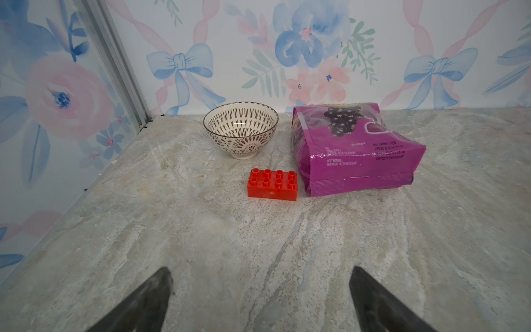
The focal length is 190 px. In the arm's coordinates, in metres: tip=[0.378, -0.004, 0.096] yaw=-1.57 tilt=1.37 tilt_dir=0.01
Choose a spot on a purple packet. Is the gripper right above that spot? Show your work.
Purple packet: at (351, 155)
Going straight down, the gripper lands at: (266, 326)
Gap right in the picture ≈ 0.099 m
Gap up in the picture ≈ 0.128 m
Picture right, in the arm's axes = (cos(yaw), sin(yaw)) = (cos(-1.57), sin(-1.57)) = (0.001, -1.000)
Picture up, in the arm's axes = (-sin(yaw), cos(yaw)) = (1.000, 0.001)
Move = gap right × picture right + gap up × picture up = 0.099 × (0.001, -1.000) + 0.128 × (1.000, 0.001) = (0.128, -0.099) m
Target = tip + move = (0.378, -0.004) + (0.128, -0.099) = (0.506, -0.103) m
Length of the move = √(0.128² + (-0.099)²) = 0.162 m
Lined up (within 0.02 m)? 0.162 ≥ 0.02, so no
